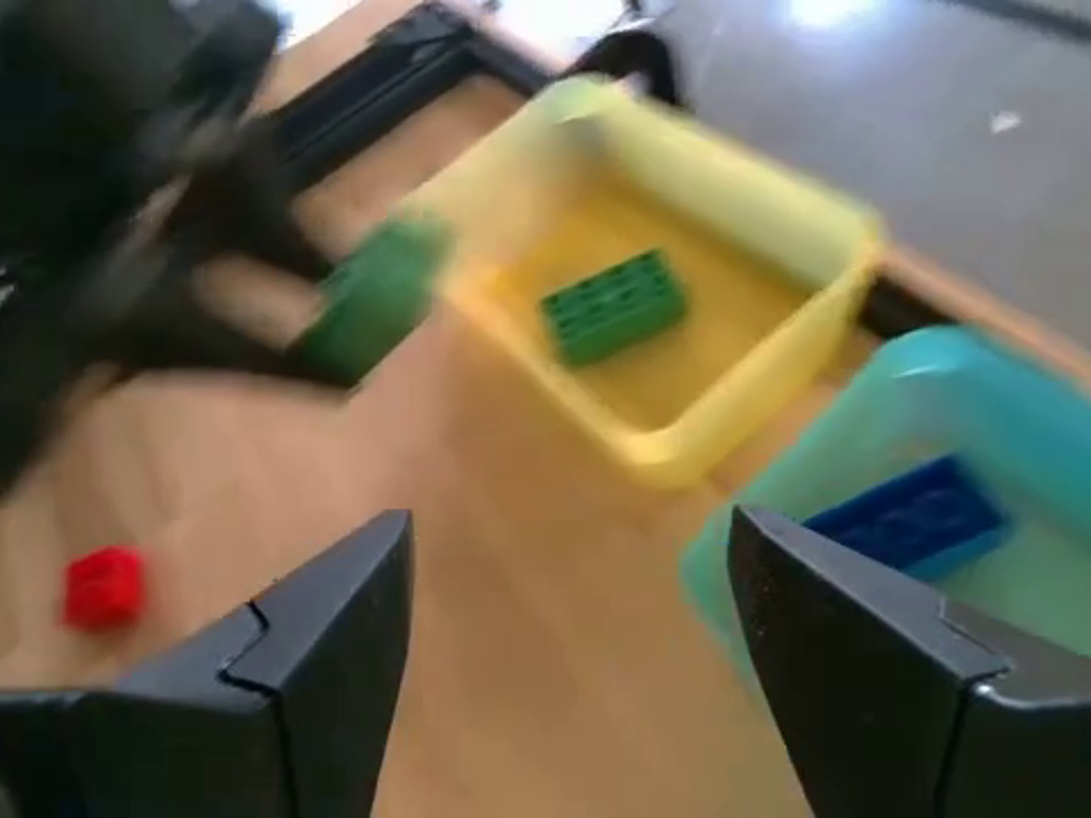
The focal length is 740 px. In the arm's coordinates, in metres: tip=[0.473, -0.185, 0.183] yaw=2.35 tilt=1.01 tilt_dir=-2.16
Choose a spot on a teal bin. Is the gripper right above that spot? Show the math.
Teal bin: at (1042, 432)
Going straight down, the gripper lands at: (712, 764)
Offset right in the image ≈ 0.123 m
Offset up in the image ≈ 0.085 m
Image right, in the arm's axes = (cos(yaw), sin(yaw)) = (cos(2.35), sin(2.35)) = (-0.703, 0.711)
Image up, in the arm's axes = (-sin(yaw), cos(yaw)) = (-0.711, -0.703)
Move = offset right × image right + offset up × image up = 0.123 × (-0.703, 0.711) + 0.085 × (-0.711, -0.703) = (-0.147, 0.028) m
New position = tip + move = (0.473, -0.185) + (-0.147, 0.028) = (0.326, -0.157) m
Length of the move = √((-0.147)² + 0.028²) = 0.150 m
Lined up (within 0.02 m)? 0.150 ≥ 0.02, so no
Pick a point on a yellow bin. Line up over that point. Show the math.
Yellow bin: at (769, 216)
Going straight down, the gripper lands at: (712, 764)
Offset right in the image ≈ 0.061 m
Offset up in the image ≈ 0.203 m
Image right, in the arm's axes = (cos(yaw), sin(yaw)) = (cos(2.35), sin(2.35)) = (-0.703, 0.711)
Image up, in the arm's axes = (-sin(yaw), cos(yaw)) = (-0.711, -0.703)
Move = offset right × image right + offset up × image up = 0.061 × (-0.703, 0.711) + 0.203 × (-0.711, -0.703) = (-0.187, -0.099) m
New position = tip + move = (0.473, -0.185) + (-0.187, -0.099) = (0.286, -0.284) m
Length of the move = √((-0.187)² + (-0.099)²) = 0.212 m
Lined up already (within 0.02 m)? 0.212 ≥ 0.02, so no
